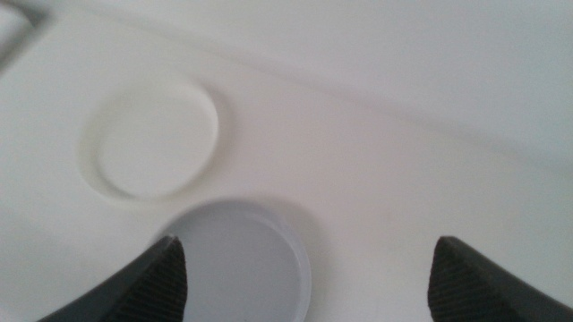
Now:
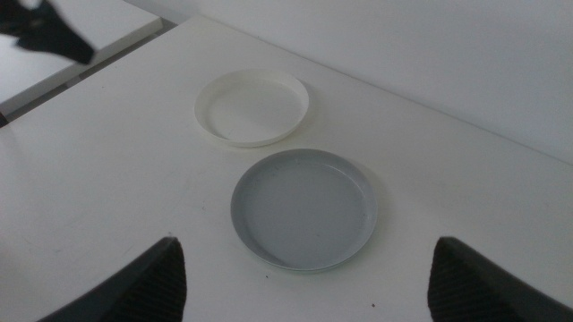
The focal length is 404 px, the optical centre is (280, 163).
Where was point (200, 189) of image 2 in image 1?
[97, 274]
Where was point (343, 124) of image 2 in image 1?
[264, 145]
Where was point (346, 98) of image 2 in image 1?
[265, 105]
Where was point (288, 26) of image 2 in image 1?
[181, 18]
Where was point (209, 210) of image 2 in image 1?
hidden
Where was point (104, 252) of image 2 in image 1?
out of view
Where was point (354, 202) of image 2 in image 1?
[285, 261]
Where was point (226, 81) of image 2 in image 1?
[116, 108]
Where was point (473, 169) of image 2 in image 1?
[421, 184]
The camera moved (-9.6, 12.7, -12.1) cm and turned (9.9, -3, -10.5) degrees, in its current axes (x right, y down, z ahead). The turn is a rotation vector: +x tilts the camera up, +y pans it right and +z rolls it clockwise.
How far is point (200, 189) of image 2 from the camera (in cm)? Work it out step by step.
Match in image 1: (97, 274)
Lens distortion: small
Corrected for the turn = (97, 274) rotated by (-9.9, 3, 10.5) degrees = (88, 314)
Parallax in y = 314 - 189 = 125 px
Pixels from centre = 314 - 163 = 151 px
Depth = (focal length * move down - pixels from centre * move ahead) / parallax = (404 * 12.7 - 151 * (-12.1)) / 125 = (5130.8 - (-1827.1)) / 125 = 6957.9 / 125 = 55.7 cm
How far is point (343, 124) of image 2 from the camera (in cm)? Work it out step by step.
Match in image 1: (264, 145)
Lens distortion: small
Corrected for the turn = (264, 145) rotated by (-9.9, 3, 10.5) degrees = (282, 214)
Parallax in y = 214 - 124 = 90 px
Pixels from centre = 214 - 163 = 51 px
Depth = (focal length * move down - pixels from centre * move ahead) / parallax = (404 * 12.7 - 51 * (-12.1)) / 90 = (5130.8 - (-617.1)) / 90 = 5747.9 / 90 = 63.9 cm
